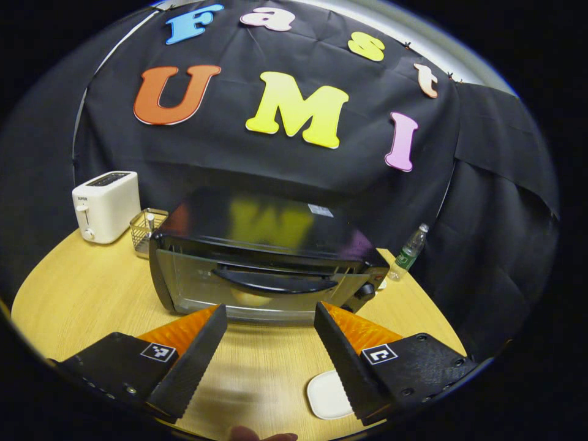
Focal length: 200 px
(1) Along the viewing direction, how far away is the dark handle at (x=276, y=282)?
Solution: 20.6 cm
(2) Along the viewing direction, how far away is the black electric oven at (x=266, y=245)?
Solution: 21.1 cm
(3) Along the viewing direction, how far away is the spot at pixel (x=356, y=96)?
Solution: 57.8 cm
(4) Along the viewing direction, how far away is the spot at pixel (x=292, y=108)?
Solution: 56.8 cm
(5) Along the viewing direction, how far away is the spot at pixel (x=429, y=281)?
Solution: 77.7 cm
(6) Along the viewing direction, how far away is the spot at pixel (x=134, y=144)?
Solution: 46.4 cm
